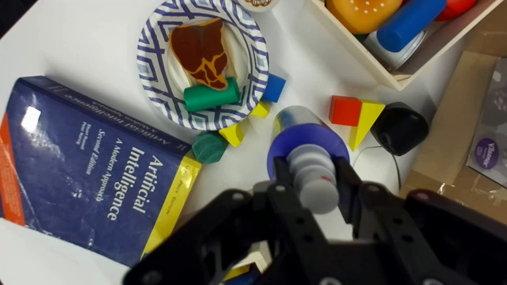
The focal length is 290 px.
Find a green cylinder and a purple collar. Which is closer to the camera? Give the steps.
Green cylinder: at (212, 95), depth ~ 32.6 cm
Purple collar: at (308, 134), depth ~ 17.1 cm
Compare the depths: 17.1 < 32.6
Closer: purple collar
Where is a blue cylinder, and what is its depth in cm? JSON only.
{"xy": [411, 23], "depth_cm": 26.2}
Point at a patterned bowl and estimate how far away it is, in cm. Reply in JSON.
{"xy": [152, 56], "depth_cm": 32.9}
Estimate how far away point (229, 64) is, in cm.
32.8
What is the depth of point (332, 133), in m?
0.170
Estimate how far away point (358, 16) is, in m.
0.280
